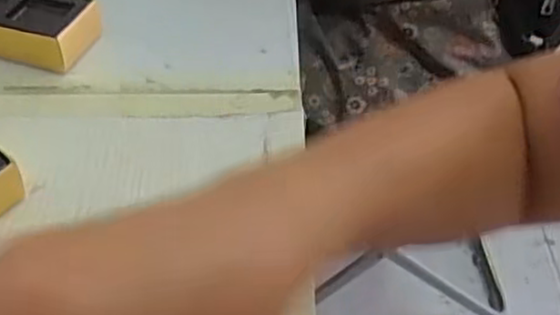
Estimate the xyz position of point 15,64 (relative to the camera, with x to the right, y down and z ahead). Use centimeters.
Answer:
(-19.3, -6.8, 50.5)

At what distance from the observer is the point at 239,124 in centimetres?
46.7

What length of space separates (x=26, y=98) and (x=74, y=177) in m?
0.09

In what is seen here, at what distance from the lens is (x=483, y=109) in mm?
328

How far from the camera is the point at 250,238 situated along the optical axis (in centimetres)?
19.9

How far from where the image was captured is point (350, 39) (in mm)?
865

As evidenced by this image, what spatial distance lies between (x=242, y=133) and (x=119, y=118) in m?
0.08

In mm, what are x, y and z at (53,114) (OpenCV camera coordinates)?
(-151, -29, 465)

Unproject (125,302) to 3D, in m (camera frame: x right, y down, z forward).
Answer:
(-0.036, 0.034, 0.165)

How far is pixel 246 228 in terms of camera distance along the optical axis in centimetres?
20.2

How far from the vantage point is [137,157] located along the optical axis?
44.7 cm

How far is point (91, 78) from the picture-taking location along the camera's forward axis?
1.614ft

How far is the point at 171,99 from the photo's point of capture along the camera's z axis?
0.48m

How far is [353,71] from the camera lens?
84.0 cm
